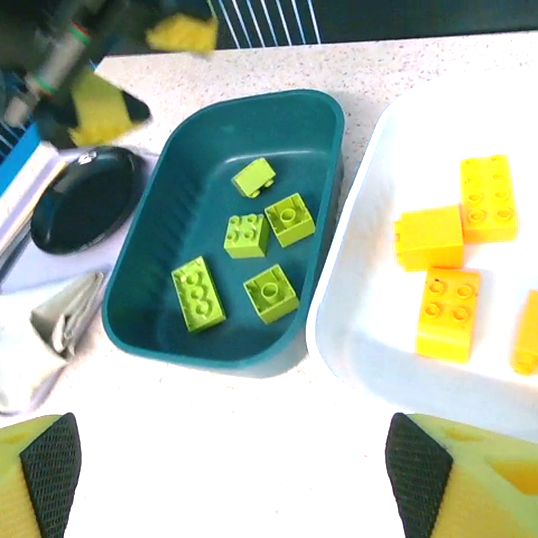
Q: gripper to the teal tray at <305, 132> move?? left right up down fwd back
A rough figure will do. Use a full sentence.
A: The TCP reaches the teal tray at <305, 132> after a tool-frame translation of 69 mm to the right, 12 mm up and 342 mm forward.
